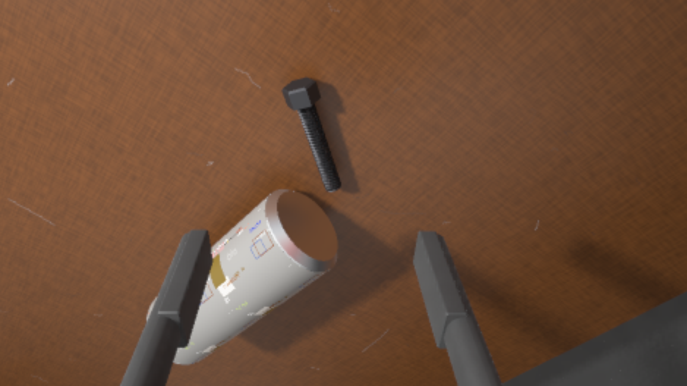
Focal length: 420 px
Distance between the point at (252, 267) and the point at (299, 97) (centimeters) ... 9.2 centimetres
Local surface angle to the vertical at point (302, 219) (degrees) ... 0°
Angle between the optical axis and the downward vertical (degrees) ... 37°
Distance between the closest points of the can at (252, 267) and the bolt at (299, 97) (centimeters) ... 1.4 centimetres
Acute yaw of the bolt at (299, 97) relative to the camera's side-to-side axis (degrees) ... 75°
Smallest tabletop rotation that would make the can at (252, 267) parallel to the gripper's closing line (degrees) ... 48°
